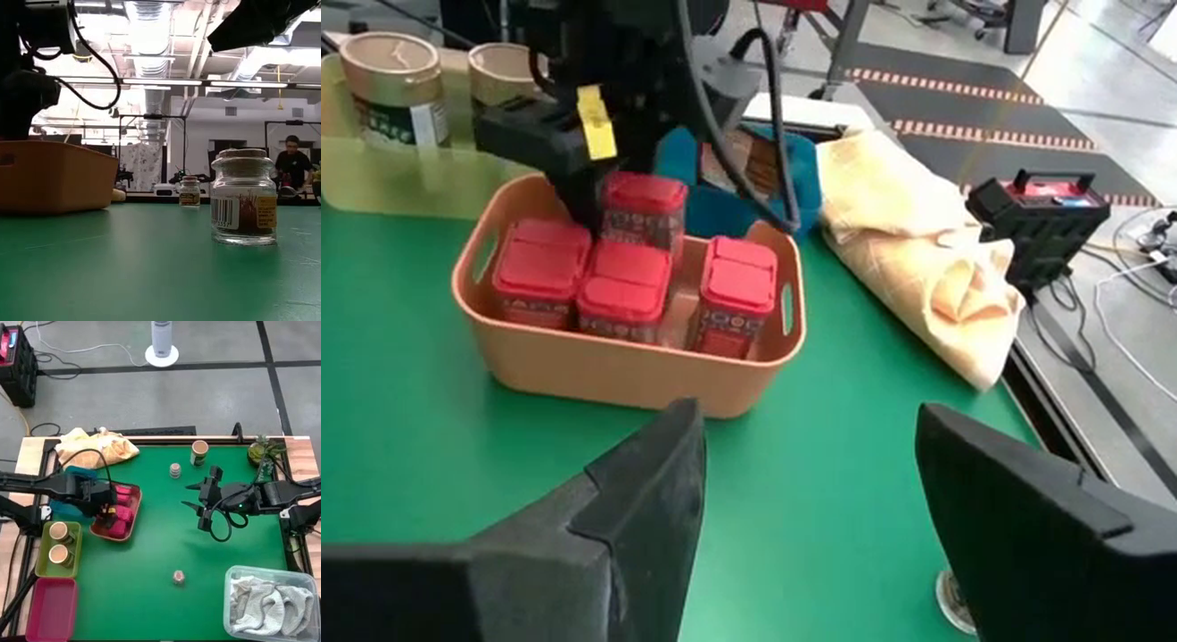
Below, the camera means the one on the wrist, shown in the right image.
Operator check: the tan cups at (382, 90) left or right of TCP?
left
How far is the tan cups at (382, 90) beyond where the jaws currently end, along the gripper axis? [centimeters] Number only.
31.3
